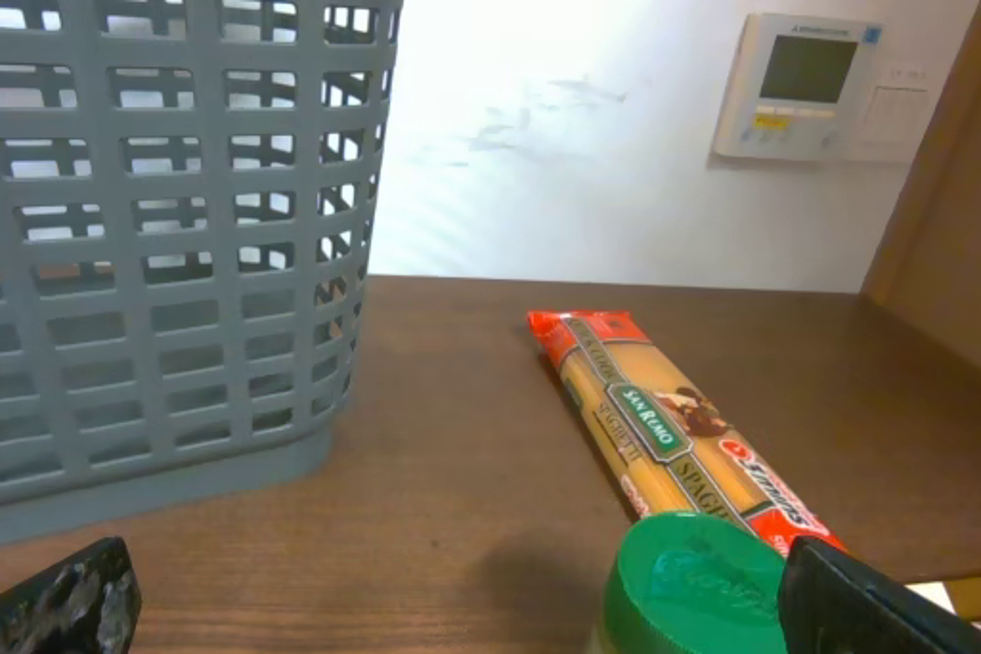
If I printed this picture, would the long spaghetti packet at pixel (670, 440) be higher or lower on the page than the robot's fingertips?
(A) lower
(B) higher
(B) higher
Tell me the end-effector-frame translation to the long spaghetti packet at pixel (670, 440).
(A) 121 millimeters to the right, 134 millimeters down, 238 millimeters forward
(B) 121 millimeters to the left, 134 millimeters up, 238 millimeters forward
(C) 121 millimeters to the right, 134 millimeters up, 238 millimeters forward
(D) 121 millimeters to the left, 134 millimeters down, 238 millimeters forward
(A) 121 millimeters to the right, 134 millimeters down, 238 millimeters forward
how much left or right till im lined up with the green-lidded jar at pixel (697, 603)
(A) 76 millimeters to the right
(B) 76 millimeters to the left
(A) 76 millimeters to the right
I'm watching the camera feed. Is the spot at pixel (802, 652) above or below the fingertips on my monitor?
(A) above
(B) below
(B) below
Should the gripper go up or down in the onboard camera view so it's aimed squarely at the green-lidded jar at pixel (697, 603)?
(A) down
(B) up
(A) down
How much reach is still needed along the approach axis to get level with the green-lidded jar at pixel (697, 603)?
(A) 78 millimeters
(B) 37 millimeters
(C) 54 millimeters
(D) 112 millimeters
(A) 78 millimeters
